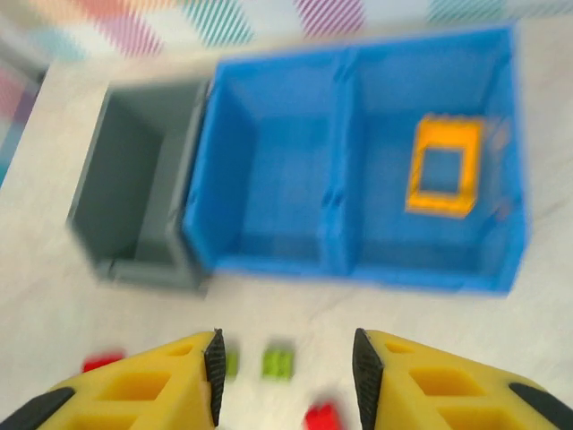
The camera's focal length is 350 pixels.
need width of the blue bin near (297, 190)
A rough figure will do.
=> 12 inches
What's the camera depth reading for the grey bin near (128, 203)? A rough figure will do.
=> 19 inches
I need the actual distance from the blue bin near (297, 190) to the grey bin near (128, 203), not the on-screen one. A rough figure will do.
=> 9 inches
